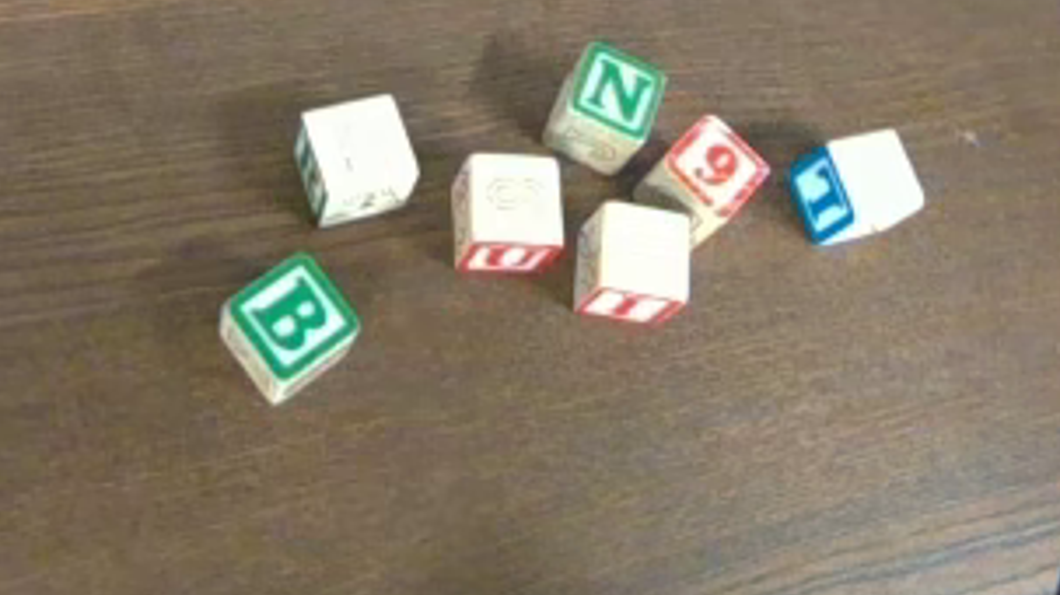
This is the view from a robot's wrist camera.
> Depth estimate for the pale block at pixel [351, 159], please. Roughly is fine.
roughly 36 cm
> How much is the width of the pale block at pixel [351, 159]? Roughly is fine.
roughly 4 cm
